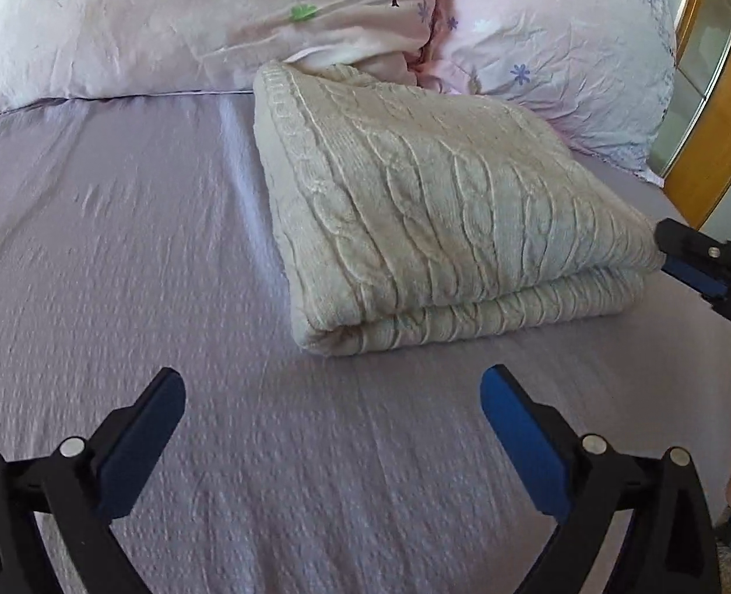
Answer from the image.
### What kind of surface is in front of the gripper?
It is a bed covered with a plain, light purple-grey sheet.

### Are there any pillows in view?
Yes, there are pillows at the back.

### What depth would a depth sensor at the camera report for pixel <199, 550> in inches? Reply in plain English.
The depth is 3.2 inches.

### Pixel <619, 387> or the lilac sheet at <74, 253>: which one is farther away from the camera? Reply in plain English.
Pixel <619, 387> is the more distant one.

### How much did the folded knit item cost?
Can't tell from the photo.

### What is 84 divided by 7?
It's 12.

### Pixel <475, 442> vs pixel <144, 405>: is the first one nearer the camera?
nope

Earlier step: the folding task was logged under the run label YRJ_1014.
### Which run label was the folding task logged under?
The folding task was logged under the run label YRJ_1014.

### Which is nearest the camera out of pixel <387, 306> and pixel <231, 50>? Reply in plain English.
The closer one is pixel <387, 306>.

